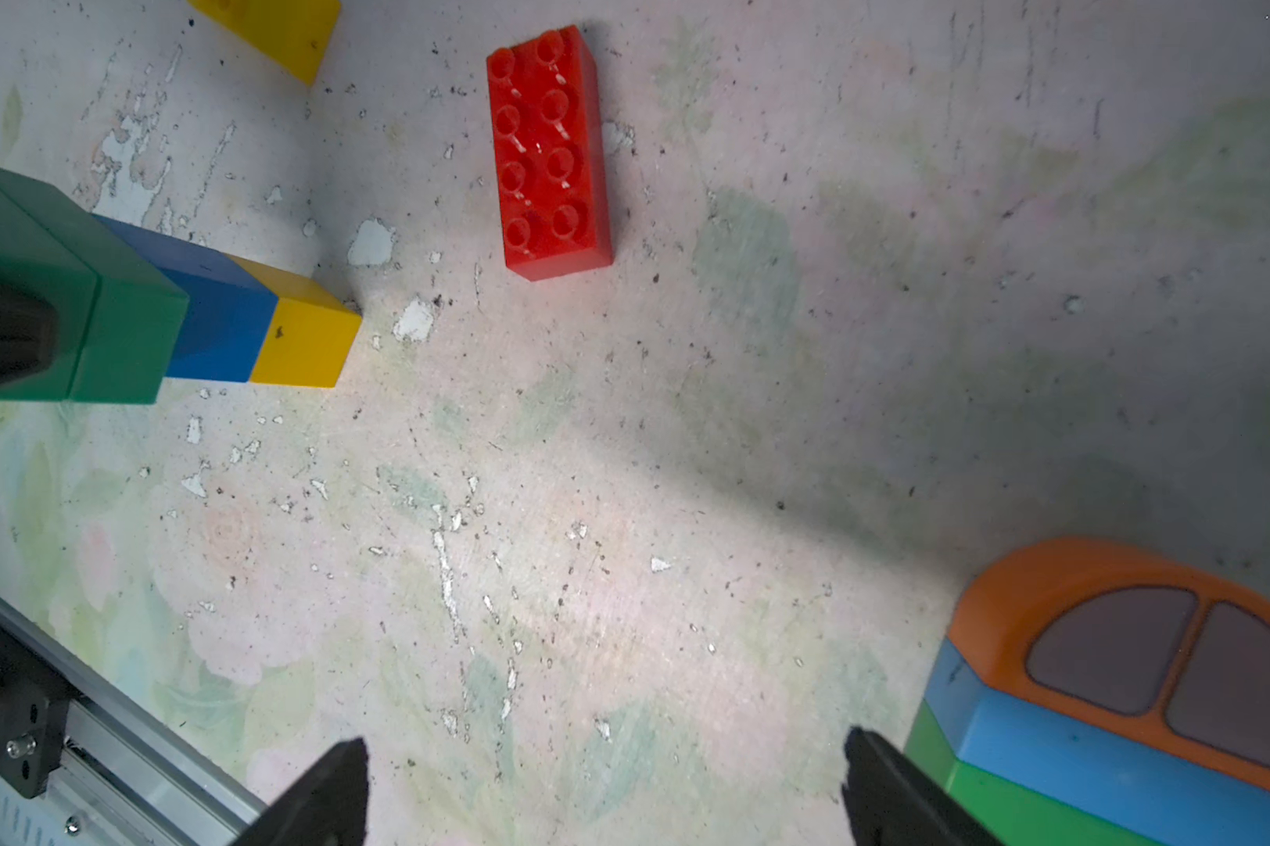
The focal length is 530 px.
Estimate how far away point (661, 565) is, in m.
0.18
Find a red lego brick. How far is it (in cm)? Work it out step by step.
Pixel: (542, 74)
Endpoints: (495, 158), (602, 148)
Size in pixels = √((602 - 495)² + (158 - 148)²) = 107 px
True size ≈ 3.5 cm
Distance = focal length · true size / size in pixels = 530 · 3.5 / 107 = 17.3 cm
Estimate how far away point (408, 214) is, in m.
0.20
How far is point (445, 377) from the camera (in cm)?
20.5
